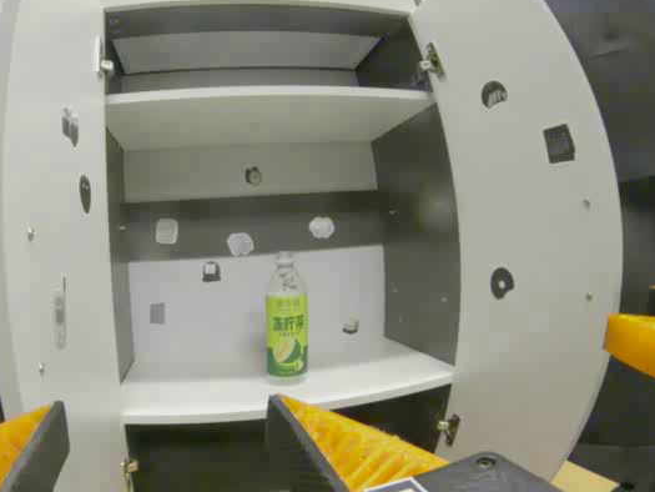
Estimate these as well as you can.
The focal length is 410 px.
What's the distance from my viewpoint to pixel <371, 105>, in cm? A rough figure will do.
55 centimetres

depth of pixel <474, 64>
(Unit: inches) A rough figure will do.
17 inches

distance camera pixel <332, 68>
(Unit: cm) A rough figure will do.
73 centimetres

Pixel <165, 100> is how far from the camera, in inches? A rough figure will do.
17 inches

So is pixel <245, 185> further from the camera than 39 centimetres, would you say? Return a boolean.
true

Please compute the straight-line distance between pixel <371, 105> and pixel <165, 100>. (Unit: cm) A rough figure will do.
29 centimetres

